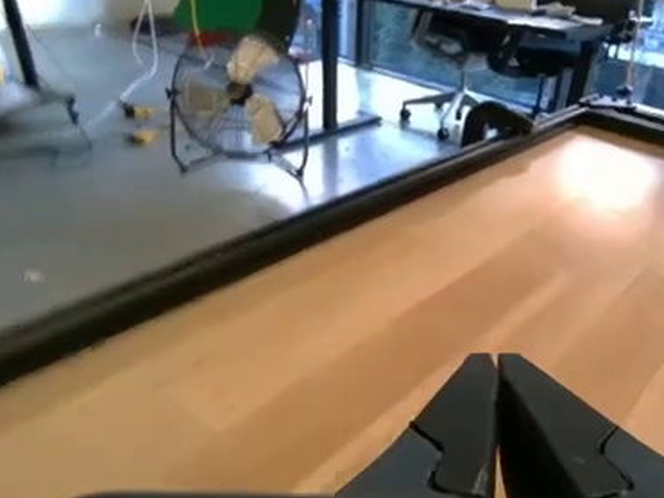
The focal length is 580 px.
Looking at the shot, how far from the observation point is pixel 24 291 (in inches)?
74.14

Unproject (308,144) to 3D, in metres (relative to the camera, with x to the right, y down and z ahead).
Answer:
(-0.104, -0.529, 3.043)

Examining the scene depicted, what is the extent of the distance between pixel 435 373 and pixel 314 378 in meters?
0.07

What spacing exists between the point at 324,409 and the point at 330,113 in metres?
3.05

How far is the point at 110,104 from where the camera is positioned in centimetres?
358.7

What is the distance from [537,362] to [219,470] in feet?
0.59

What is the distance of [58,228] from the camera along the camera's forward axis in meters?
2.24

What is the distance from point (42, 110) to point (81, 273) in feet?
5.99

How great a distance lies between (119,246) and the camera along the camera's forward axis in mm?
2126

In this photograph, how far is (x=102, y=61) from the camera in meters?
4.42

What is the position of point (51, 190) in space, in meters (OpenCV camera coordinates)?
(-1.101, -0.226, 2.526)

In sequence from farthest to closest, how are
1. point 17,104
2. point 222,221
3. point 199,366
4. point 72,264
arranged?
point 17,104
point 222,221
point 72,264
point 199,366

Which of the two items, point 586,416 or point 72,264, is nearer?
point 586,416

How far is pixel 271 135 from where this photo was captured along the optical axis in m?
2.75

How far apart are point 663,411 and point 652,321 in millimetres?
88

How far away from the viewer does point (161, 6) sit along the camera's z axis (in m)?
5.08

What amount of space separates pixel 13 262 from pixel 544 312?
79.68 inches

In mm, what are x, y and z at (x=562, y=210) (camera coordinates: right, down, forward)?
(209, -35, 503)

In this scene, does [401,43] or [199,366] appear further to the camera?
[401,43]

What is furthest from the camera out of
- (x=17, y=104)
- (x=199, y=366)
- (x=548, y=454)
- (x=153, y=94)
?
(x=153, y=94)

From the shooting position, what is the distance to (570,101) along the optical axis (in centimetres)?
221.8

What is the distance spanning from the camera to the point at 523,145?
2.100 feet

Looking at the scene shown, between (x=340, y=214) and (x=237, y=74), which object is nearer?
(x=340, y=214)
